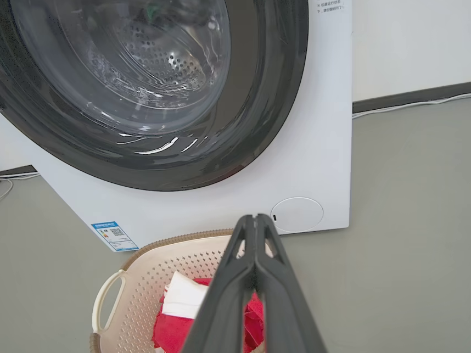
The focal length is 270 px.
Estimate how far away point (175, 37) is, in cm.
38.0
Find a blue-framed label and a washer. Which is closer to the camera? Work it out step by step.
Blue-framed label: pixel (108, 229), depth ≈ 64.0 cm
Washer: pixel (169, 82), depth ≈ 42.2 cm
Compare the depths: 42.2 < 64.0
Closer to the camera: washer
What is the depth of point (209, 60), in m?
0.377
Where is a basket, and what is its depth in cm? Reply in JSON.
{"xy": [188, 254], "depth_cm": 53.7}
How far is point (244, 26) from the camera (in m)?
0.311
